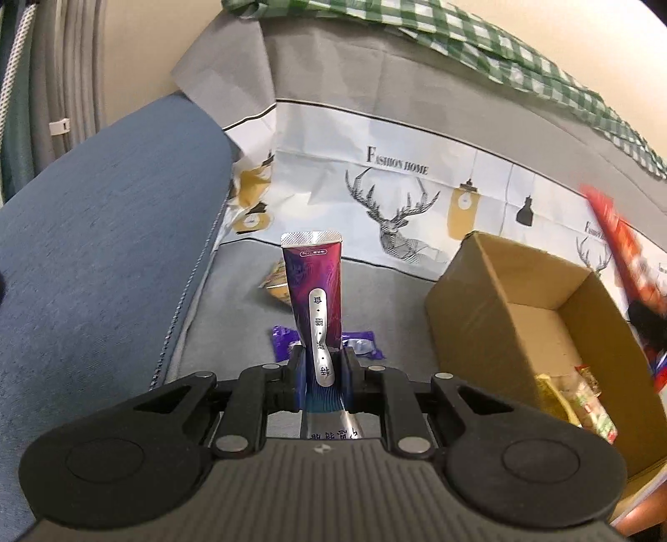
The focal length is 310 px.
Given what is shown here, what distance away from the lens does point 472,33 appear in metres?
0.387

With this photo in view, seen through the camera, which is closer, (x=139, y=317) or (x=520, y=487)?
(x=520, y=487)

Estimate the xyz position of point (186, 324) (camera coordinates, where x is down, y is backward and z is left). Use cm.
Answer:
(4.9, -30.9, 14.9)

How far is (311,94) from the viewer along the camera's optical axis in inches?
17.48

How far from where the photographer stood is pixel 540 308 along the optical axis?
0.430 meters

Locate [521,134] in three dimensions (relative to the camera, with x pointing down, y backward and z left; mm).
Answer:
(-300, -494, -407)

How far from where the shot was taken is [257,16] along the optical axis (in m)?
0.348

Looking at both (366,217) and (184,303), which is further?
(366,217)

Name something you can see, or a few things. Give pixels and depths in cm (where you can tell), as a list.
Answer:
- purple packet (362, 344): 34.6 cm
- box (500, 287)
- tall purple snack stick pack (313, 283): 13.0 cm
- red packet (617, 242)
- yellow packet (277, 283): 32.7 cm
- deer-print cloth (396, 196): 55.1 cm

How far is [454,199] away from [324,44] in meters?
0.376

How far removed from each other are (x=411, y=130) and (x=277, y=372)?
526 millimetres

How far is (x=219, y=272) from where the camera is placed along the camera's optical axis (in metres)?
0.380

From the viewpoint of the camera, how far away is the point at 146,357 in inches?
8.26

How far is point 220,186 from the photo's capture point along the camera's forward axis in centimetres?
38.1

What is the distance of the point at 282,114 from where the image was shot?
1.488 ft

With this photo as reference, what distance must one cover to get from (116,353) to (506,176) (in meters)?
0.686

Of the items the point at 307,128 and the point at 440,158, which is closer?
the point at 307,128

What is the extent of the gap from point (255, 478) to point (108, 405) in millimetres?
162
